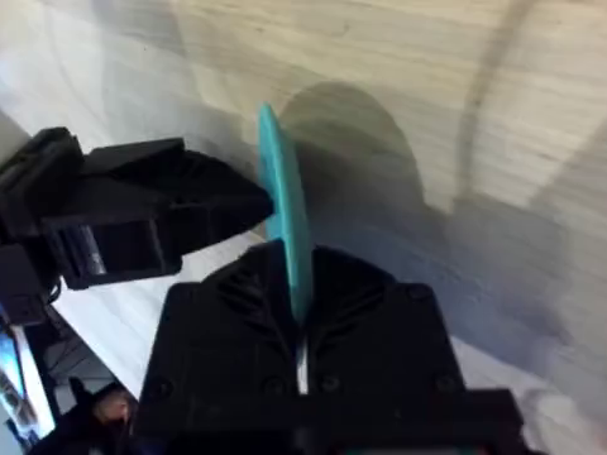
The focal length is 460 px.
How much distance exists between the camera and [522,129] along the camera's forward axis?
157 millimetres

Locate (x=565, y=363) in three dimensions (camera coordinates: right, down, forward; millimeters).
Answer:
(99, 52, 177)

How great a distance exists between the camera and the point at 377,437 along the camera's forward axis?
0.098 meters

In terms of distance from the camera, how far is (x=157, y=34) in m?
0.273

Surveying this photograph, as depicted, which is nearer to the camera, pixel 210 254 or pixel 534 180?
pixel 534 180

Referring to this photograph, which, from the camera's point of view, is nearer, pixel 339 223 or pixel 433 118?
pixel 433 118

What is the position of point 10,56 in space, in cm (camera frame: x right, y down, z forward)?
(-28.5, -16.7, 44.3)

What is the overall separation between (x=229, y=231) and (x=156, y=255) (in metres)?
0.038

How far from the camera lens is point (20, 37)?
16.14 inches

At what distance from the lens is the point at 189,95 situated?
27.5cm

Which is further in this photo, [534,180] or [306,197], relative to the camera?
[306,197]

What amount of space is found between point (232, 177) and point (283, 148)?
0.069 m

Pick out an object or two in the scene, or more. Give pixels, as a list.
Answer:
- plate (285, 215)

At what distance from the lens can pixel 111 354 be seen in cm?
57.4

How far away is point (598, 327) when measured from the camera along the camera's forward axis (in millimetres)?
165

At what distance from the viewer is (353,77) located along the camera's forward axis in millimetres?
194

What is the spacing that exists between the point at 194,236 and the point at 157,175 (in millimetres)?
48

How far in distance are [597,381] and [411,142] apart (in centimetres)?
11.2
